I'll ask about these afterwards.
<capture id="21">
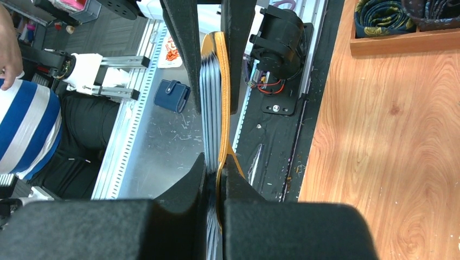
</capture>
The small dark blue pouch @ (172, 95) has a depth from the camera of six hundred eleven millimetres.
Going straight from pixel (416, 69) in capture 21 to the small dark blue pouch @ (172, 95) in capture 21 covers five hundred seven millimetres.
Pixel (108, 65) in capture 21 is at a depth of eight hundred forty millimetres.
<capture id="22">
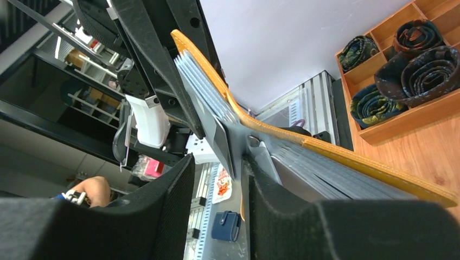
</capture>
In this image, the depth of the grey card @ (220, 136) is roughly one hundred twenty-four millimetres.
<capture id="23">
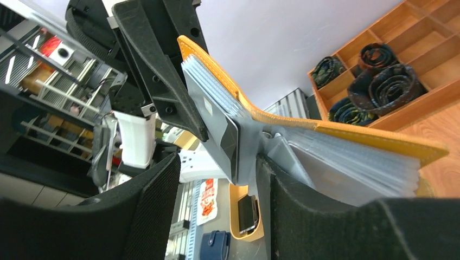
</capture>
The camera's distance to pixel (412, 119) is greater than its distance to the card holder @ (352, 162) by three hundred sixteen millimetres.
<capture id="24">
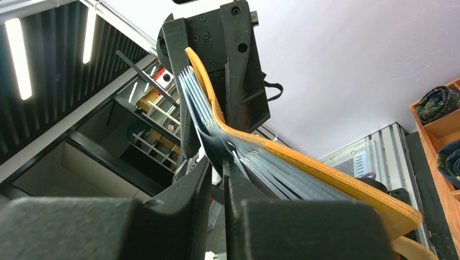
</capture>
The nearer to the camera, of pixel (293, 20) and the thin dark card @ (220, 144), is the thin dark card @ (220, 144).
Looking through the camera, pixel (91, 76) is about three thousand six hundred fifty millimetres away.
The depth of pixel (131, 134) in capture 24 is four thousand three hundred forty-six millimetres.
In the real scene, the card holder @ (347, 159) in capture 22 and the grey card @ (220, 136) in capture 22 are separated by sixty-one millimetres, point to point.
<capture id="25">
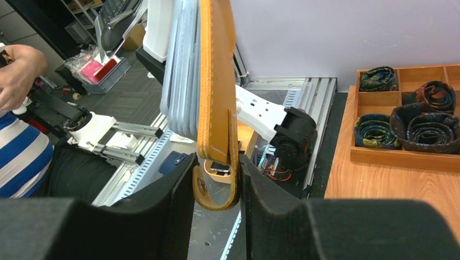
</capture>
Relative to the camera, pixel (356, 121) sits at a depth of four hundred ninety millimetres.
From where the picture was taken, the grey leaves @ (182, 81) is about one hundred twenty-eight millimetres away.
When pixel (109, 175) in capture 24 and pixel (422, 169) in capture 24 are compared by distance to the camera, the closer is pixel (422, 169) in capture 24.
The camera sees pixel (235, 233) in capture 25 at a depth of four hundred eighty-seven millimetres.
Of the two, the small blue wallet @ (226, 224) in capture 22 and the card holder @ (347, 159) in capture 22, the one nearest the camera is the card holder.
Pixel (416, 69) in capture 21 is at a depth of three hundred sixty-nine millimetres.
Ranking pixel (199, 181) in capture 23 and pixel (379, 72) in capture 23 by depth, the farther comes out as pixel (199, 181) in capture 23.
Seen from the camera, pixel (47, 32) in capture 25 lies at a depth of three thousand two hundred fifty-two millimetres.
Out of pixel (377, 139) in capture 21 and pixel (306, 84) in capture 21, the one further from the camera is pixel (306, 84) in capture 21.
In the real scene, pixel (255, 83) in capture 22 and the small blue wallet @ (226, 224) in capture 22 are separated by four hundred thirty-three millimetres, point to point.
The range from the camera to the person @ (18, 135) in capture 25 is seven hundred eighty-two millimetres.
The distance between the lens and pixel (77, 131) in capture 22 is three thousand eight hundred seventy-one millimetres.
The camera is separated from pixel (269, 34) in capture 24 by five hundred eighty millimetres.
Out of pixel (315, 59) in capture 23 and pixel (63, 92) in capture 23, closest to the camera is pixel (315, 59) in capture 23.
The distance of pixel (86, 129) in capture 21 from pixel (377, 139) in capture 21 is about nine hundred ten millimetres.
